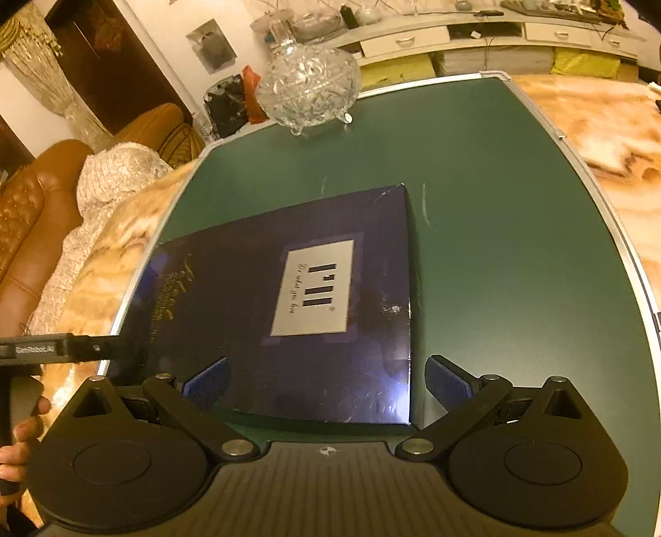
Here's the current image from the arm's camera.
Question: Find the depth of the spot at (178, 176).
Answer: Roughly 585 mm.

Question: What's the camera depth reading for the spot at (472, 257)?
Answer: Roughly 217 mm.

Question: Camera distance of the spot at (444, 260)?
Answer: Roughly 226 mm.

Question: Let me know the depth of the spot at (277, 311).
Answer: Roughly 195 mm.

